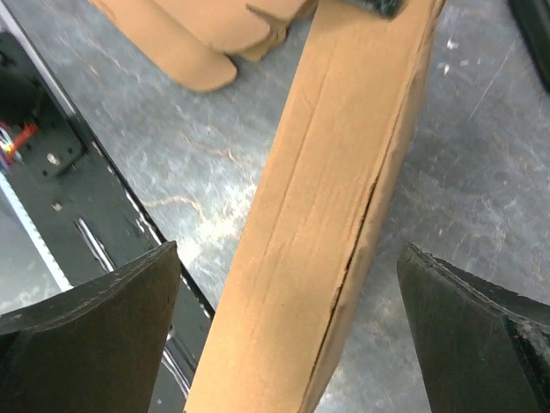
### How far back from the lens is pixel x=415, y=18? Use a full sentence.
In this image, the depth of pixel x=415, y=18 is roughly 19.3 cm.

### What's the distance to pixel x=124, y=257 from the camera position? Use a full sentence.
The camera is separated from pixel x=124, y=257 by 42.0 cm.

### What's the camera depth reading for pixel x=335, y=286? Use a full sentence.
The range from the camera to pixel x=335, y=286 is 18.5 cm.

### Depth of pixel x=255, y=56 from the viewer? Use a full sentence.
From where the picture was taken, pixel x=255, y=56 is about 40.1 cm away.

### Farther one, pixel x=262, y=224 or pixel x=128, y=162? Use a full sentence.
Between pixel x=128, y=162 and pixel x=262, y=224, the one that lies farther from the camera is pixel x=128, y=162.

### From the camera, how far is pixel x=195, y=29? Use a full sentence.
The camera's distance to pixel x=195, y=29 comes out to 40.8 cm.

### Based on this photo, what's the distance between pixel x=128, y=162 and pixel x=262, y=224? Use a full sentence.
In the real scene, pixel x=128, y=162 and pixel x=262, y=224 are separated by 28.6 cm, point to point.

